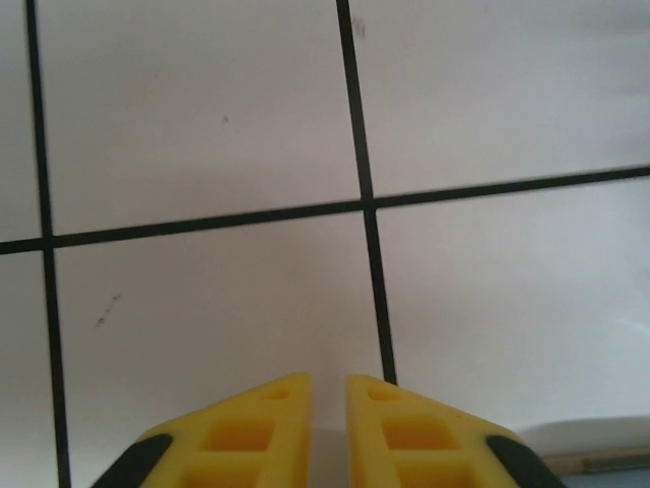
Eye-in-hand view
> Give me the range from the camera to pixel column 331, row 341. (in cm)
11.9
> From this vantage point, how far off is pixel column 326, row 185, in cm?
12.2
> I need the actual distance from pixel column 261, row 377 to pixel column 326, row 185, not the on-screen one. (in cm)
6.1
> How far off is pixel column 576, row 229 from whoever took this picture, in cm?
12.0
> In this picture, how far from the camera is pixel column 168, row 201, in cm?
12.3
> Check whether the distance from the camera to pixel column 261, row 377 exceeds 7.1 cm.
Yes
> What's the range from the camera to pixel column 335, row 23, in cm?
12.6
> Tell me if pixel column 442, row 49 is nearer to the camera than 30 cm.
Yes
